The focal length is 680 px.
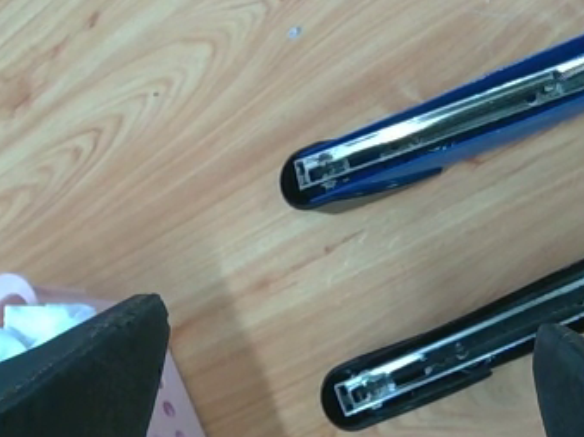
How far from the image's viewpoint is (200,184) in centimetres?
35.0

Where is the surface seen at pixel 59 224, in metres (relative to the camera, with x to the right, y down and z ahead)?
(-0.133, 0.004, 0.397)

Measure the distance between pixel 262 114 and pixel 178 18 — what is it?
0.081 metres

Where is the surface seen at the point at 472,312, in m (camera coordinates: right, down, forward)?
(0.070, 0.036, 0.253)

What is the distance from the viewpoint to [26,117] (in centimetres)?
42.0

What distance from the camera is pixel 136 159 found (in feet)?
1.225

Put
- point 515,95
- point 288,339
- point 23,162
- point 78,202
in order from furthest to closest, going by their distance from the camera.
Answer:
point 23,162, point 78,202, point 288,339, point 515,95

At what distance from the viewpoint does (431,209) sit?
0.943 ft

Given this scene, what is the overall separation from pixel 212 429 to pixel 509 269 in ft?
0.536

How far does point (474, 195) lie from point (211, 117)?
14.5 cm

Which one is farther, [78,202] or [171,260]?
[78,202]

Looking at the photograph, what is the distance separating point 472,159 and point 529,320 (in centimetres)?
7.6

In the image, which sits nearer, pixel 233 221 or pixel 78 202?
pixel 233 221

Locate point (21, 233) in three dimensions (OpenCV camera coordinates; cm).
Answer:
(-16.0, 0.9, 41.1)

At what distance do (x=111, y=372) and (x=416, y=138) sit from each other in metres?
0.181

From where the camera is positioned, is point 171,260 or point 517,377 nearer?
point 517,377

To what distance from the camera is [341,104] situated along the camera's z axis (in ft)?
1.035

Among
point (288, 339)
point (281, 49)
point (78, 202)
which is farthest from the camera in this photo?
point (78, 202)

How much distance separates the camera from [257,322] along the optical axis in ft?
1.062

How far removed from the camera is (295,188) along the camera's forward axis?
0.284 m

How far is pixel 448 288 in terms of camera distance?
0.917 ft

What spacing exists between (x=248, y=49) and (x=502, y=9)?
0.416 ft

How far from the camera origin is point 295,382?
0.310 m
